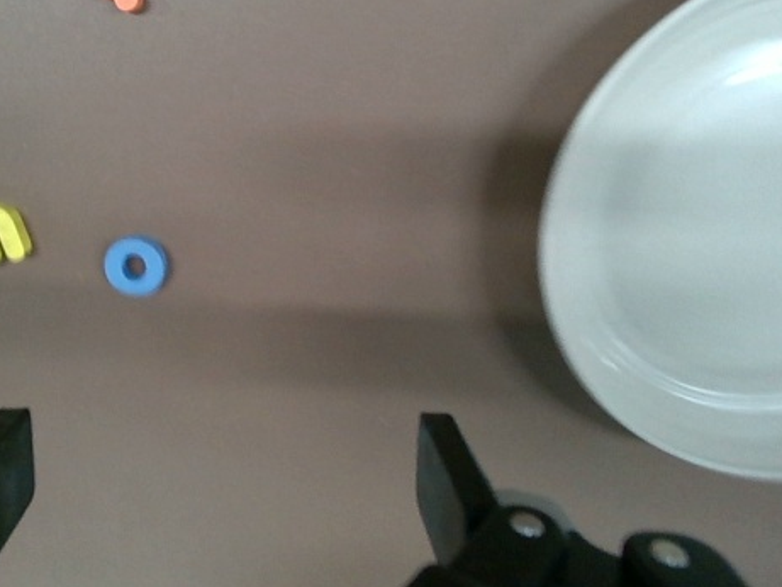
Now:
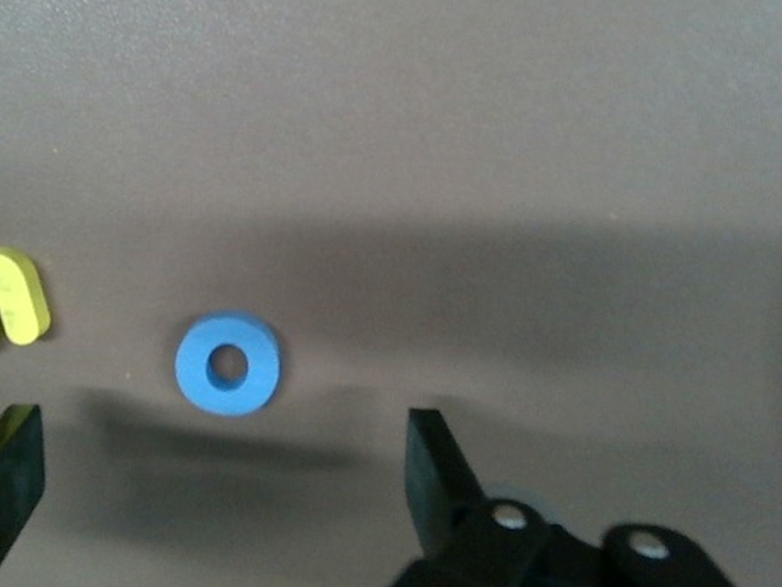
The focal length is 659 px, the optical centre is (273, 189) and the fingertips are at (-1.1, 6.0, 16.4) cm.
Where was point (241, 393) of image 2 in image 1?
[143, 282]
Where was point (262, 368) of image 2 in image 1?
[154, 268]
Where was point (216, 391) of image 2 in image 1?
[128, 281]
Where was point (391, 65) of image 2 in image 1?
[219, 85]
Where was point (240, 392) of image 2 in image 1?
[142, 281]
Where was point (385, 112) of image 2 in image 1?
[218, 113]
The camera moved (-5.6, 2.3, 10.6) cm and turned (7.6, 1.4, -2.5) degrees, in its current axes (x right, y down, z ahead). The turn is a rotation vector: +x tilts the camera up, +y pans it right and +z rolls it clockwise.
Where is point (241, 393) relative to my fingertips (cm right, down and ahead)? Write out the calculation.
In image 1: (143, 282)
Lens distortion: small
Without the rotation = (143, 282) rotated by (-7.6, -1.4, 2.5) degrees = (116, 368)
Disparity in x = 116 - 241 = -125 px
Pixels from centre = 116 - 273 = -157 px
Depth = (focal length * move right - pixels from centre * move ahead) / disparity = (659 * (-5.6) - (-157) * 10.6) / (-125) = (-3690.4 - (-1664.2)) / (-125) = -2026.2 / (-125) = 16.2 cm
Right of the camera = (x - centre x) * depth / focal length = (241 - 273) * 16.2 / 659 = -0.8 cm
Down from the camera = (y - centre y) * depth / focal length = (393 - 189) * 16.2 / 659 = 5.0 cm
From the fingertips = (right, down, depth) - fingertips = (-0.8, 5.0, 16.2) - (-1.1, 6.0, 16.4) = (0.3, -1.0, -0.2) cm
Between the fingers? yes
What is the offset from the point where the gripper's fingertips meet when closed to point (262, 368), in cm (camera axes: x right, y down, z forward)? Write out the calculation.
In image 1: (154, 268)
Lens distortion: small
Without the rotation = (154, 268) rotated by (-7.6, -1.4, 2.5) degrees = (129, 353)
Disparity in x = 129 - 262 = -133 px
Pixels from centre = 129 - 273 = -144 px
Depth = (focal length * move right - pixels from centre * move ahead) / disparity = (659 * (-5.6) - (-144) * 10.6) / (-133) = (-3690.4 - (-1526.4)) / (-133) = -2164 / (-133) = 16.3 cm
Right of the camera = (x - centre x) * depth / focal length = (262 - 273) * 16.3 / 659 = -0.3 cm
Down from the camera = (y - centre y) * depth / focal length = (368 - 189) * 16.3 / 659 = 4.4 cm
From the fingertips = (right, down, depth) - fingertips = (-0.3, 4.4, 16.3) - (-1.1, 6.0, 16.4) = (0.8, -1.6, -0.1) cm
Between the fingers? maybe
